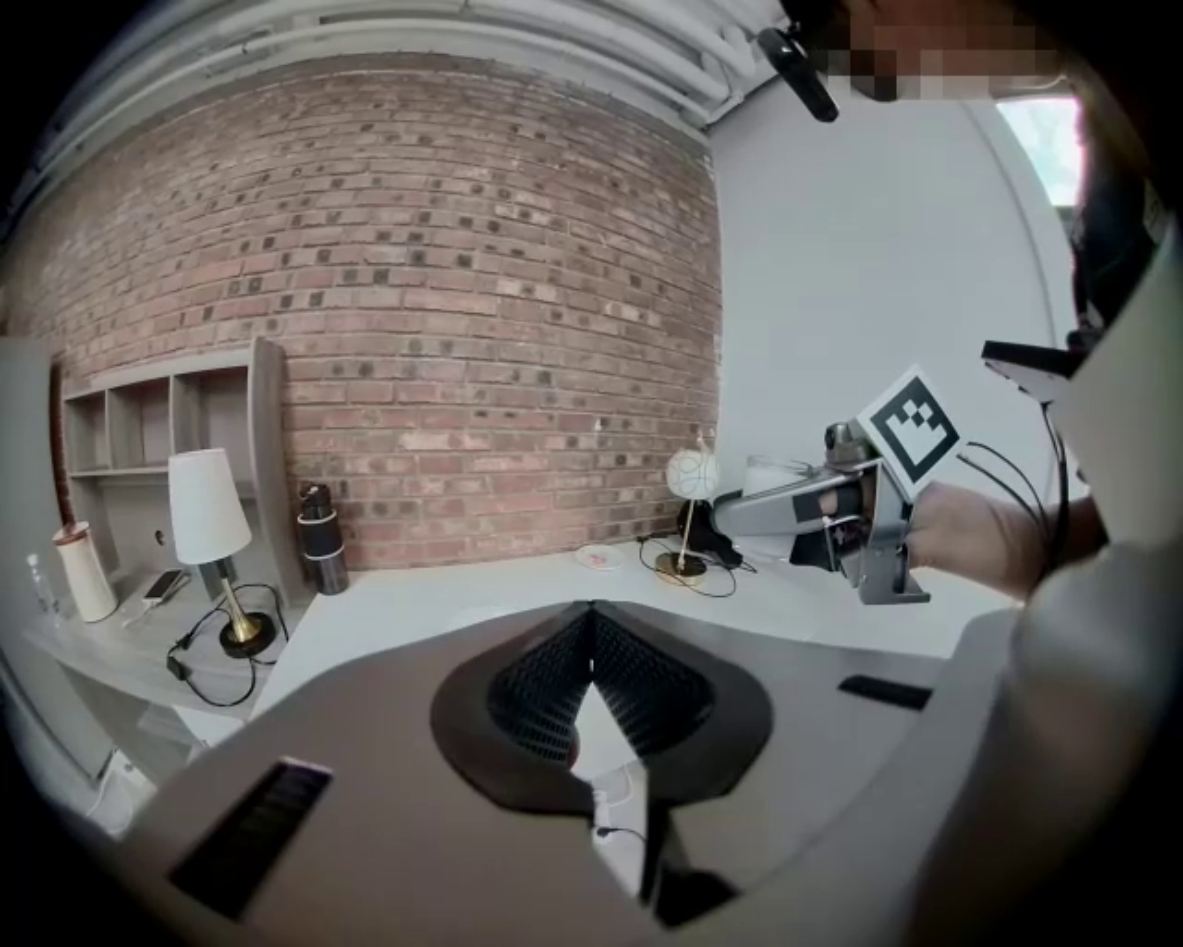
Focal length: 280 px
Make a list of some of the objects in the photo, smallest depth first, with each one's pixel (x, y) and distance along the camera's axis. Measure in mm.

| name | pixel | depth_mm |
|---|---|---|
| white paper towel roll | [762, 474] | 208 |
| white table lamp | [692, 476] | 618 |

